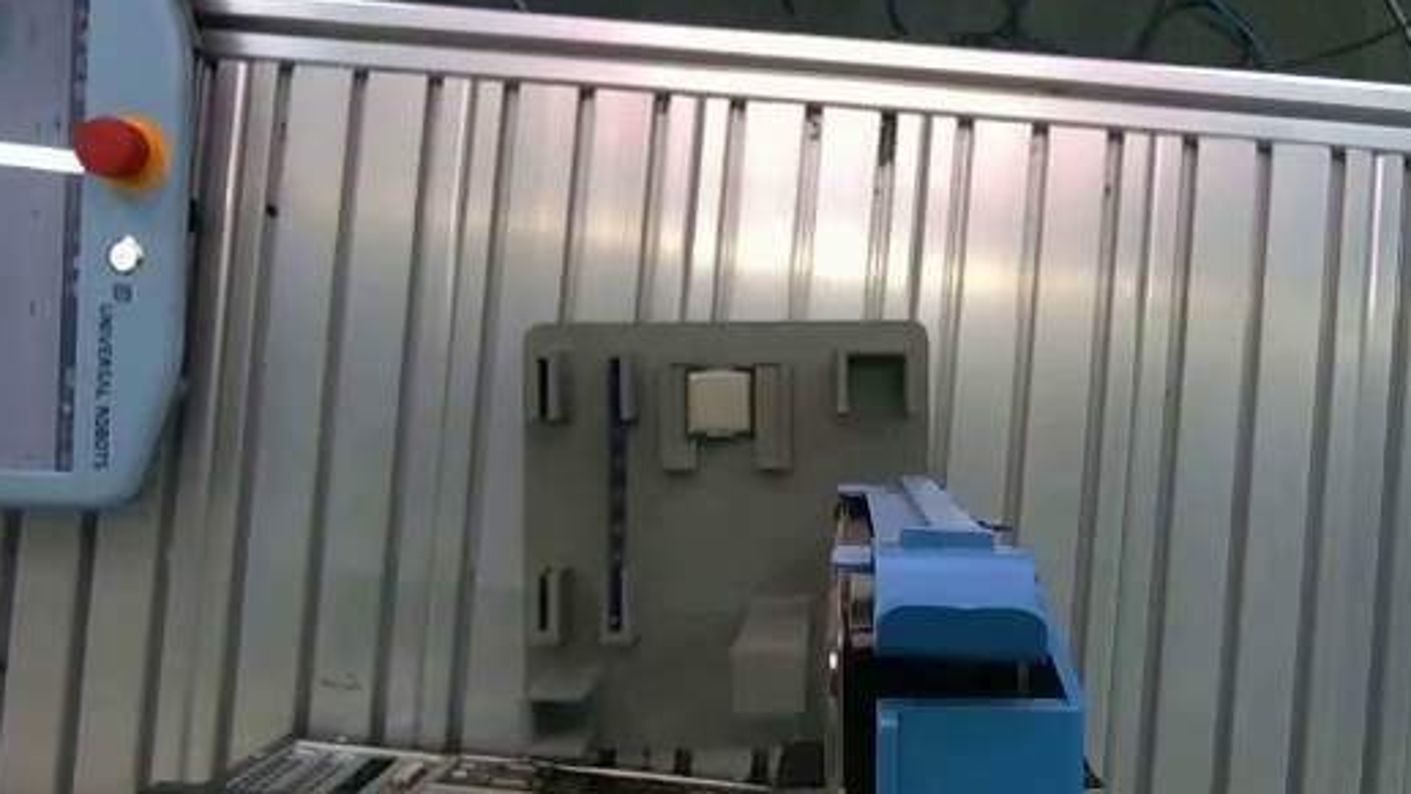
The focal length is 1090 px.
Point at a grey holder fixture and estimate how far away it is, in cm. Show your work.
Position in the image: (683, 527)
Endpoints: (725, 326), (725, 762)
Apparent span = 762 - 326 = 436 px
Physical span ≈ 22.5 cm
Distance from the camera = focal length · physical span / apparent span = 1090 · 22.5 / 436 = 56.2 cm
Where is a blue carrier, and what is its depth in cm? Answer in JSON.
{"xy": [964, 762], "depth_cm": 10.9}
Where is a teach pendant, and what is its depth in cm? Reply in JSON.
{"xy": [69, 227], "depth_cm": 52.8}
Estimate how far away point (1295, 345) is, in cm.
57.0
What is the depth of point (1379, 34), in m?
1.44
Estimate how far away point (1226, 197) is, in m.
0.57
